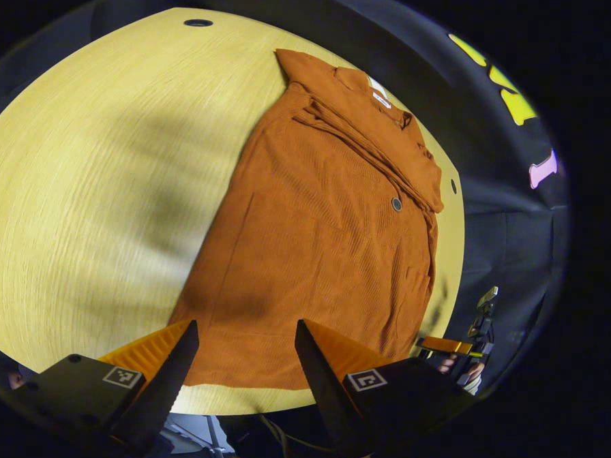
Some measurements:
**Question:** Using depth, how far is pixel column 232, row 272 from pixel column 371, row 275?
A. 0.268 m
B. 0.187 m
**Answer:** B. 0.187 m

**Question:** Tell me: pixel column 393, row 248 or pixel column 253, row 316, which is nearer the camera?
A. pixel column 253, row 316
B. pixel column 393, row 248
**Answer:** A. pixel column 253, row 316

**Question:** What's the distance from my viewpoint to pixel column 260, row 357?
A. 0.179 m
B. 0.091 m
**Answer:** A. 0.179 m

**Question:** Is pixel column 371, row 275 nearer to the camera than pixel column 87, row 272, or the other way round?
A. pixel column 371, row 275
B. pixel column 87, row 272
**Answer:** B. pixel column 87, row 272

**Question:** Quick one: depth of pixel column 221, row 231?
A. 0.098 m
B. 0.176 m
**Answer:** B. 0.176 m

